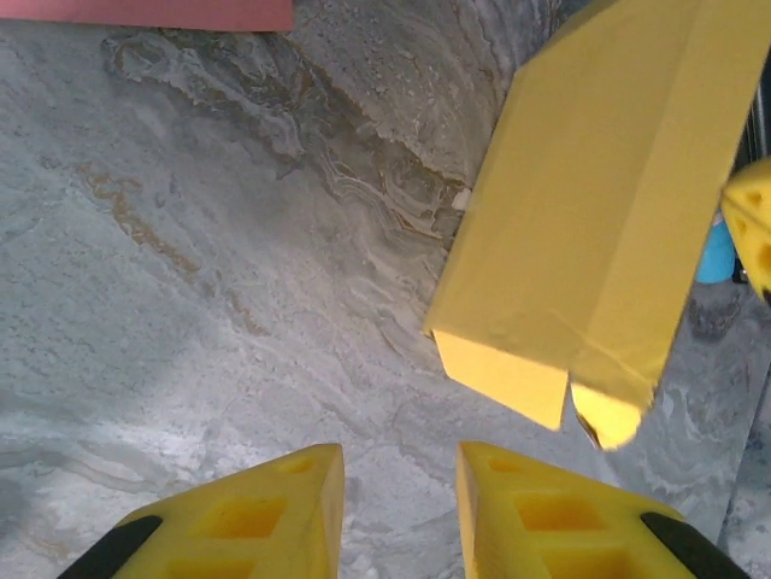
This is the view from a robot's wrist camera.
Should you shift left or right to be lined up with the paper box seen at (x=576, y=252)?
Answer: right
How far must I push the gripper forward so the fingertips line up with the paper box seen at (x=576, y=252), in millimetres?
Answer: roughly 115 millimetres
